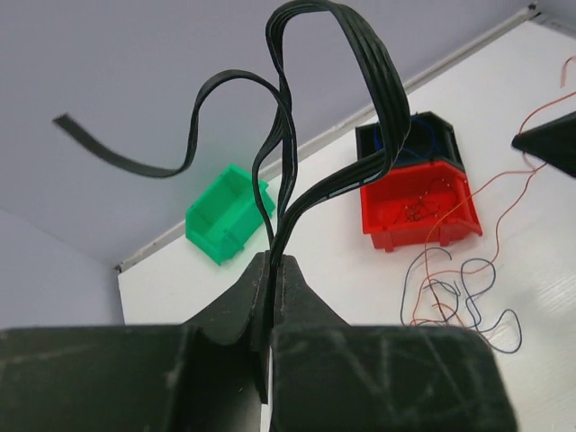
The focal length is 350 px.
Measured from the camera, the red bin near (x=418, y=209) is 61 centimetres away.
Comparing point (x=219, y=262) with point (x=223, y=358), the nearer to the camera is point (x=223, y=358).
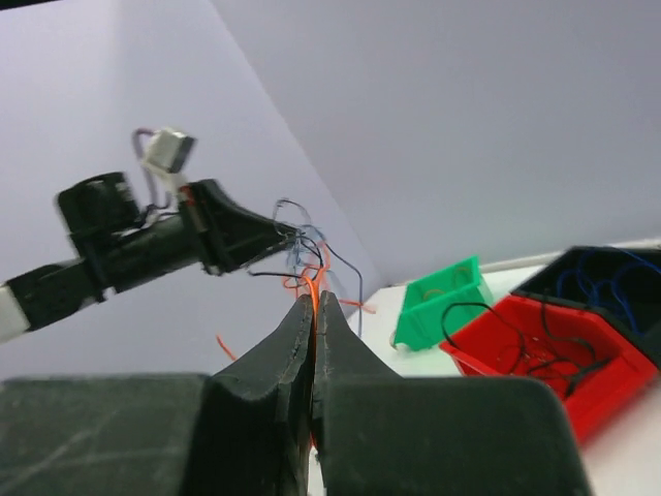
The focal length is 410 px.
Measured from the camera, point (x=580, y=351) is 43 centimetres away.
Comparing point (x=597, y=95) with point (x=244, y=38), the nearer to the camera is point (x=597, y=95).
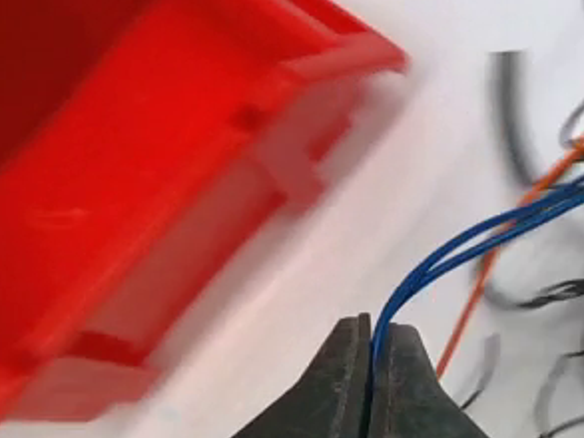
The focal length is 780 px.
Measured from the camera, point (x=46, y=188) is 32 centimetres away.
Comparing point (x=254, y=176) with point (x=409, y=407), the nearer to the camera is point (x=409, y=407).
